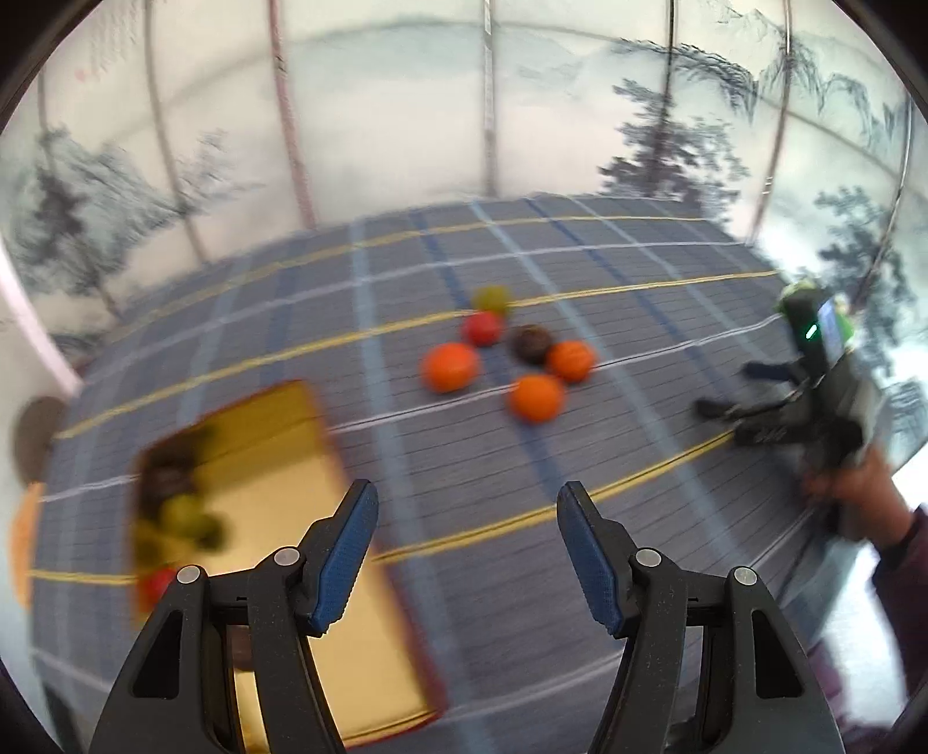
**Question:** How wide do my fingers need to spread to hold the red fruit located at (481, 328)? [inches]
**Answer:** I'd say 1.5 inches.

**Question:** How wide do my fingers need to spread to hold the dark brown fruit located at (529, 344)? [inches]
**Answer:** I'd say 1.4 inches.

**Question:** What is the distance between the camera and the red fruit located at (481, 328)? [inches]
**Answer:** Looks like 12.4 inches.

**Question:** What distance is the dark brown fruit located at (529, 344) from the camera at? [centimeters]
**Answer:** About 30.2 centimeters from the camera.

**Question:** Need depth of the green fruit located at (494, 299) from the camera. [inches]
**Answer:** About 13.0 inches from the camera.

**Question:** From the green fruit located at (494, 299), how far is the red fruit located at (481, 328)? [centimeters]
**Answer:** I get 3.8 centimeters.

